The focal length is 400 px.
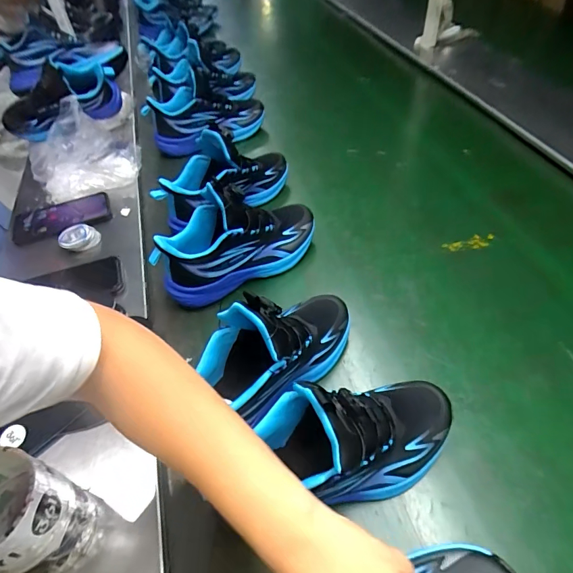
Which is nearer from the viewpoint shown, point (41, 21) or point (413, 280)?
point (413, 280)

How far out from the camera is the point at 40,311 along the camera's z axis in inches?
10.34

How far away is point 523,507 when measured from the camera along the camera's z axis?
399 millimetres

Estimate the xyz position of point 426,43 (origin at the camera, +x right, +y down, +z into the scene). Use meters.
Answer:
(0.480, -0.832, 1.356)

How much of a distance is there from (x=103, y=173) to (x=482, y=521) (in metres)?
0.807

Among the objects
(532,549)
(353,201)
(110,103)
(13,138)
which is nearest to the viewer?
(532,549)

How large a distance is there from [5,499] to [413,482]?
0.402 metres

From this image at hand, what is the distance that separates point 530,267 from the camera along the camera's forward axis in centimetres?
61.5

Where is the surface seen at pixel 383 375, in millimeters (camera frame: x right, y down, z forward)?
(124, 113, 506)

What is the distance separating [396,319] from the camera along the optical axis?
22.06 inches

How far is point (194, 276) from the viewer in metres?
0.561

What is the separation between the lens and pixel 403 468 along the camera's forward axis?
39.3cm

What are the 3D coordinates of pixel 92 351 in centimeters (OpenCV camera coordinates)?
(-13.2, 4.4, 27.0)

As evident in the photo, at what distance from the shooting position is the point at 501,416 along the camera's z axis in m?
0.468

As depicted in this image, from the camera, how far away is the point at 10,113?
91.5cm

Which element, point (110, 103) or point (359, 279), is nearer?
point (359, 279)

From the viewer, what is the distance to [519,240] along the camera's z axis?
0.652m

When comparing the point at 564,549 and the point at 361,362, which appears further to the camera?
the point at 361,362

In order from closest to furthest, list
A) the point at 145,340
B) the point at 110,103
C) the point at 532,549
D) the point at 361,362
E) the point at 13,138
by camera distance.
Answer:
the point at 145,340 < the point at 532,549 < the point at 361,362 < the point at 110,103 < the point at 13,138

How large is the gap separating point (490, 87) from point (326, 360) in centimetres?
98.8

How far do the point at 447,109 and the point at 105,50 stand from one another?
2.692 feet

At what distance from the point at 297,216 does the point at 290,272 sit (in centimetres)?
9.4

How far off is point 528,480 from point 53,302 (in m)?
0.480
